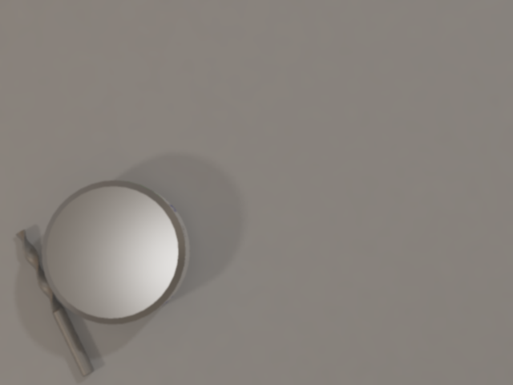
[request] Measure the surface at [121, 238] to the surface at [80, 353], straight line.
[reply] about 8.1 cm
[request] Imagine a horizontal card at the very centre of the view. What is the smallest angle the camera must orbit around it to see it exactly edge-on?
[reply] about 86 deg
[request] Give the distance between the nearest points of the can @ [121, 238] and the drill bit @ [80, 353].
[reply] about 0.5 cm
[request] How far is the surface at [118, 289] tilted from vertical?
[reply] about 90 deg
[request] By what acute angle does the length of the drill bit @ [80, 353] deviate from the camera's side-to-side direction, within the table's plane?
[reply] about 63 deg
